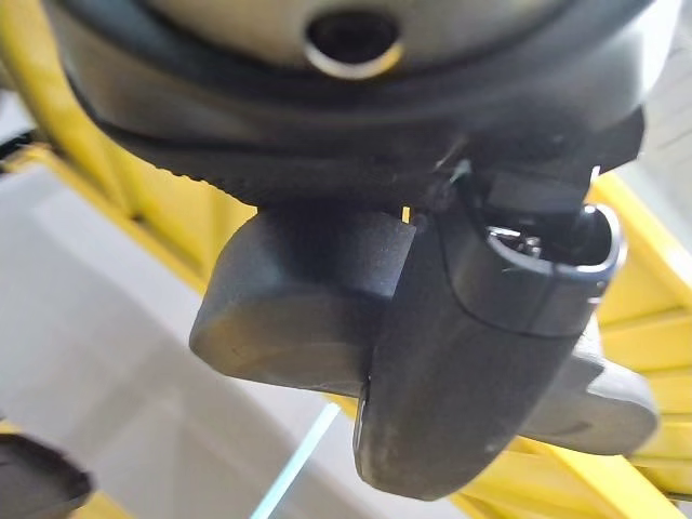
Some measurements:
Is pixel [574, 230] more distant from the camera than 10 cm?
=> Nope.
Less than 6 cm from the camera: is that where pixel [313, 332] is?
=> Nope.
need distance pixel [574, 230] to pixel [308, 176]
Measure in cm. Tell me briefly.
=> Pixel [574, 230] and pixel [308, 176] are 5.5 cm apart.
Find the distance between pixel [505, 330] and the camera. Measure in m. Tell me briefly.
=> Pixel [505, 330] sits 0.067 m from the camera.
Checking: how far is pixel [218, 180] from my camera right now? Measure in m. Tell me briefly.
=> Along the camera's viewing axis, pixel [218, 180] is 0.071 m out.
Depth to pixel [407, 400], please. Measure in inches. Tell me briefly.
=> From where the picture was taken, pixel [407, 400] is about 3.4 in away.
